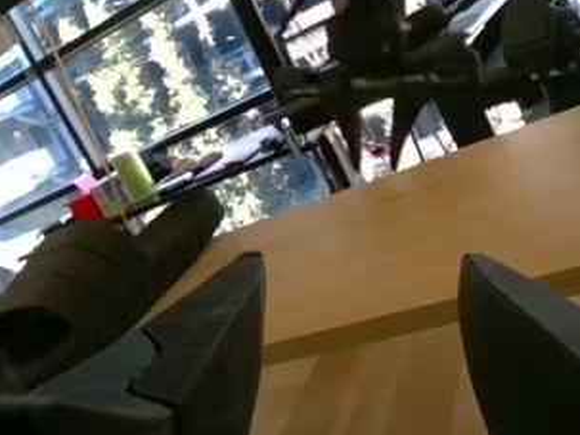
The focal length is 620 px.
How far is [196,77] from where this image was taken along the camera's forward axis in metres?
3.298

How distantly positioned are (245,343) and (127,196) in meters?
2.584

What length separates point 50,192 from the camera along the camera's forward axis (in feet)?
12.387

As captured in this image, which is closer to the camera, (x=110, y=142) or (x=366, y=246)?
(x=366, y=246)

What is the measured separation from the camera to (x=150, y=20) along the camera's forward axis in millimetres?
3244

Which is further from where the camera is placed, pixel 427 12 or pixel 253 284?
pixel 427 12

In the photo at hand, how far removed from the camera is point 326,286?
0.313m

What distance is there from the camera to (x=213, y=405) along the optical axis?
73mm

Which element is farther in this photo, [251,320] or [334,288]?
[334,288]

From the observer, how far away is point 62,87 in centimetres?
350.8

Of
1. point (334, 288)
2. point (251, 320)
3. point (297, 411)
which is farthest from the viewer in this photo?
point (297, 411)

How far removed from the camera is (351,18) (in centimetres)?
52.4

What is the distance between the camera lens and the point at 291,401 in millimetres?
525

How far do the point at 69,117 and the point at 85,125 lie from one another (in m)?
0.098

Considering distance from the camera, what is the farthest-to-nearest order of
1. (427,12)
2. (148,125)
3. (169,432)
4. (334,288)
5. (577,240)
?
(148,125) → (427,12) → (334,288) → (577,240) → (169,432)

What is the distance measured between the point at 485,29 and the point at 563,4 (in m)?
0.561

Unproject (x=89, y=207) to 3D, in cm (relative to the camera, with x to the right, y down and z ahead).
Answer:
(-84.7, -4.4, 264.6)

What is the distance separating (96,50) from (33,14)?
0.409m

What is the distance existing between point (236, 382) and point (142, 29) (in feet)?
11.296

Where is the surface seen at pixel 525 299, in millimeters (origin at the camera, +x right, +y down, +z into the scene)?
(32, 11, 85)

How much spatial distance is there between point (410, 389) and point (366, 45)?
0.288 m

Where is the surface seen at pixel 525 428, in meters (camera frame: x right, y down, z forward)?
(0.031, 0.027, 0.081)

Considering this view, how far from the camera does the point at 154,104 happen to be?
11.210ft
